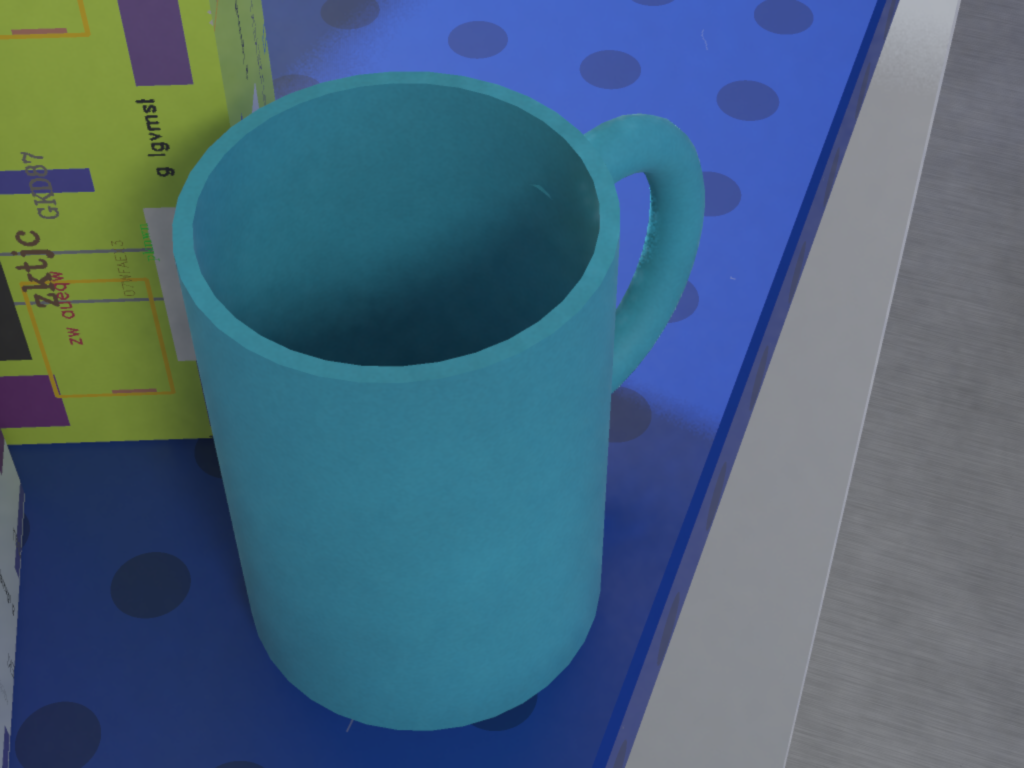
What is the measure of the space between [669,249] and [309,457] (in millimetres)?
96

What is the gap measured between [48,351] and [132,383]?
0.057 feet

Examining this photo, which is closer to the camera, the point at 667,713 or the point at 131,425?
the point at 131,425

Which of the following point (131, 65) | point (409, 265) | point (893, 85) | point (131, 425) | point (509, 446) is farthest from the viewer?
point (893, 85)

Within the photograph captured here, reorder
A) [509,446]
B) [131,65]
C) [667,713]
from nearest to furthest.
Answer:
1. [509,446]
2. [131,65]
3. [667,713]

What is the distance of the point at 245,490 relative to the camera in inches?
10.81

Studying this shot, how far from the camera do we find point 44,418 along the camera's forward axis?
0.345m

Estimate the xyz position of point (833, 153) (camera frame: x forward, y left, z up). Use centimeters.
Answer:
(41.7, -7.7, 5.5)

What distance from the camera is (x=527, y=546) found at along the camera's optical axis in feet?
0.907

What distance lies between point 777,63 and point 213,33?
0.629ft

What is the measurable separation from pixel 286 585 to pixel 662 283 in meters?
0.092

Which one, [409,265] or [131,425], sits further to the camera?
[131,425]

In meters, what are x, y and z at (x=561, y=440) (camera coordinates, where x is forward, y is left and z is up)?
(0.264, -0.007, -0.009)

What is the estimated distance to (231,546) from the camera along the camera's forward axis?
335mm

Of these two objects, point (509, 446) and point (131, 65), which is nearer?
point (509, 446)

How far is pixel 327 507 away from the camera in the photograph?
262mm

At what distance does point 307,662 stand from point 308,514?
0.047m

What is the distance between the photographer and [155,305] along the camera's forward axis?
32.2 centimetres

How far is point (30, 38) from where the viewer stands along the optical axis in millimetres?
275

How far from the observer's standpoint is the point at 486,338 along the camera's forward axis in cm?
32.1

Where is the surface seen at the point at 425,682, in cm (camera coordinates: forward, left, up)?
(29.6, 1.5, -5.1)

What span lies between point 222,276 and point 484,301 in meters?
0.054

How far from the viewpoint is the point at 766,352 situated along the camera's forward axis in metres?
0.387
